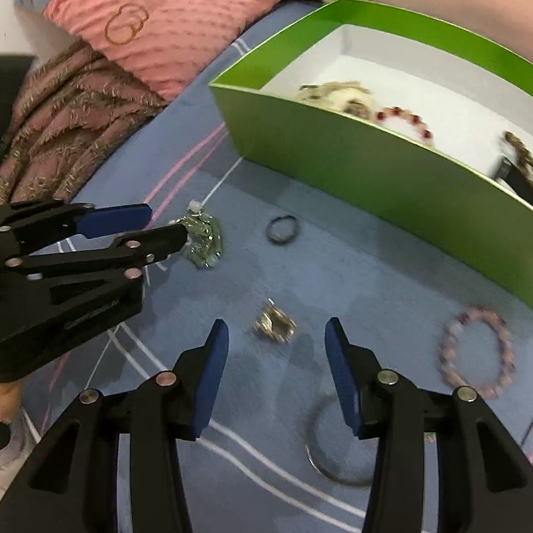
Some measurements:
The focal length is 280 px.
<question>I'm trying to figure out the layout here. Is the green box at (412,198) on the left or the right of the gold trinket in the photo?</question>
<answer>Right</answer>
<question>relative to the green box at (412,198), is the gold trinket down or up in the photo</question>
<answer>Down</answer>
<question>Is the gold trinket broader than 0.96 cm?</question>
<answer>Yes</answer>
